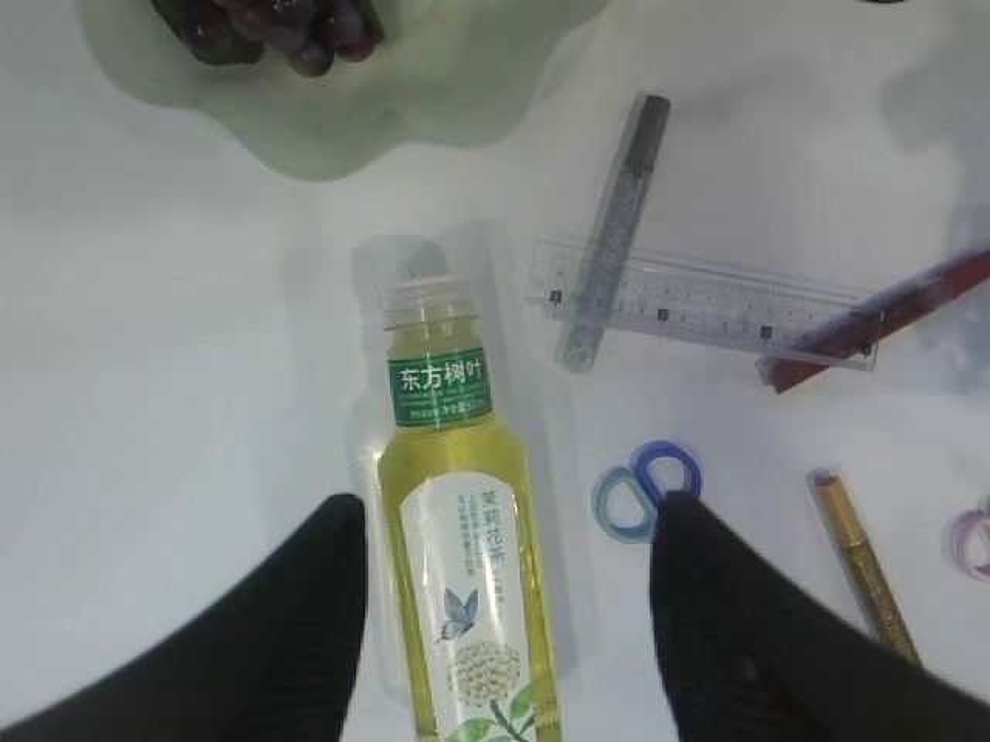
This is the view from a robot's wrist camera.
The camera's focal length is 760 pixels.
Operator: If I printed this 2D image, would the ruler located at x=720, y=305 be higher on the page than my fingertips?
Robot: Yes.
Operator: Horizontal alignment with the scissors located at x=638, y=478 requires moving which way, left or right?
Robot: Right.
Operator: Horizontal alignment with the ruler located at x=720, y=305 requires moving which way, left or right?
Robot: Right.
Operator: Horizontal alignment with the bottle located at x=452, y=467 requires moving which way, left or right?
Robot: Left.
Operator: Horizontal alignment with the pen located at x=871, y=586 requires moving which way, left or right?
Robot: Right.
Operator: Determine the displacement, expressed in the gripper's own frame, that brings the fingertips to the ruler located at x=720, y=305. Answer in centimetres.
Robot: 10.2 cm to the right; 3.9 cm down; 24.2 cm forward.
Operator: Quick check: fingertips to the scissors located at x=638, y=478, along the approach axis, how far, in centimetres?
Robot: Around 21.0 cm.
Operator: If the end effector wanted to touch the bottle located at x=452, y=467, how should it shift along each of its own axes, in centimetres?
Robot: 1.9 cm to the left; 7.4 cm down; 15.2 cm forward.
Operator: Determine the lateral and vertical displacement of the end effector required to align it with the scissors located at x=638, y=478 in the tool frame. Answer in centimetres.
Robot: 6.3 cm to the right; 11.4 cm down.
